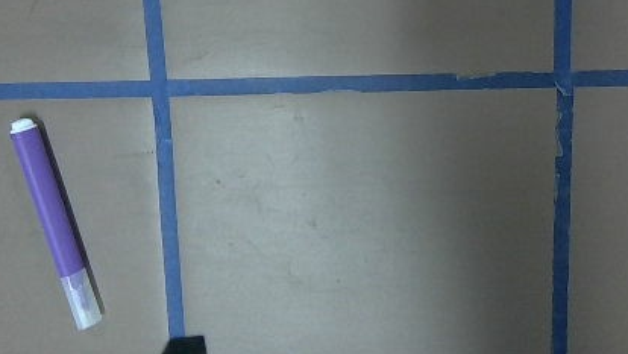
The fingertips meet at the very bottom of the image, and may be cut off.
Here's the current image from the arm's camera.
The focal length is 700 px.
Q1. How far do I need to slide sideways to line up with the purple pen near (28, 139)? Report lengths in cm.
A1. Looks like 21.2cm to the left.

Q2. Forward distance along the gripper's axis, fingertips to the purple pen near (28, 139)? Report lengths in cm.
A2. Approximately 25.4cm.

